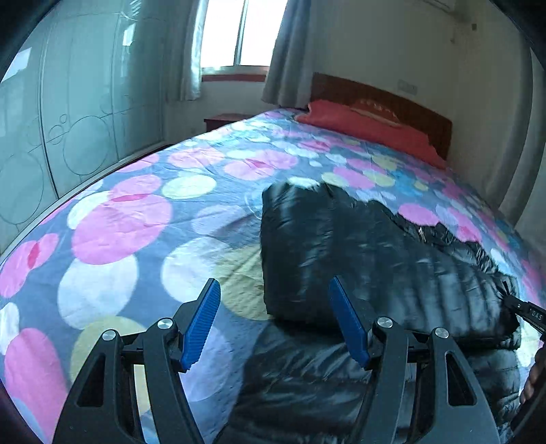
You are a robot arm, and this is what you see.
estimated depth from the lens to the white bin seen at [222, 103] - not in the image
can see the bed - yes
